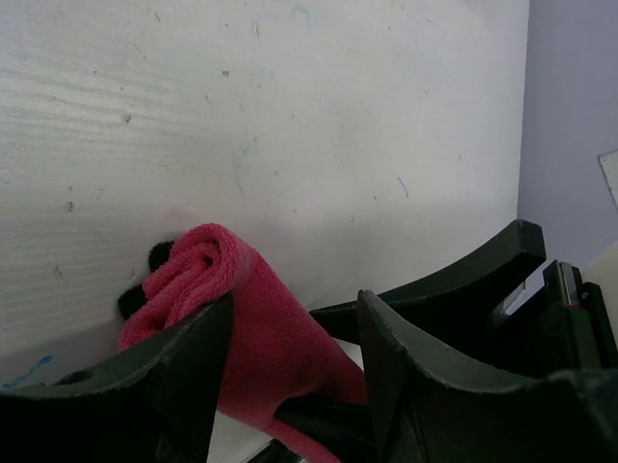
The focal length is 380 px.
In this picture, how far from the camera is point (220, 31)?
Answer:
approx. 159 millimeters
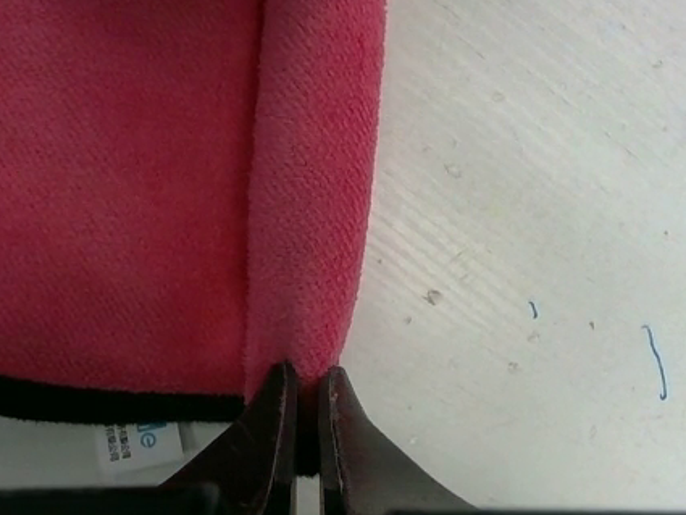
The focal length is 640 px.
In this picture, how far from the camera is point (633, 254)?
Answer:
approx. 193 millimeters
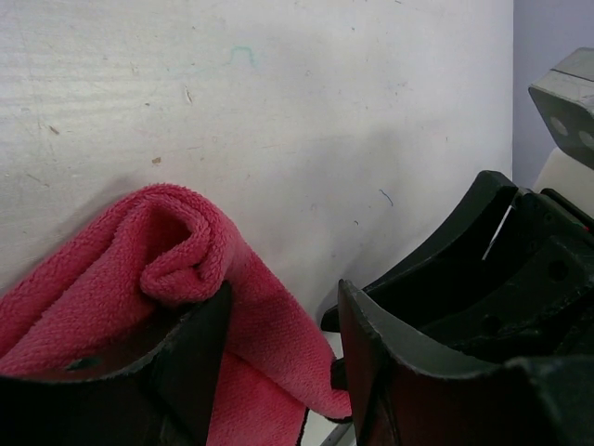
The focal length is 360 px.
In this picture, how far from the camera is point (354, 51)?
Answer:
approx. 226 millimeters
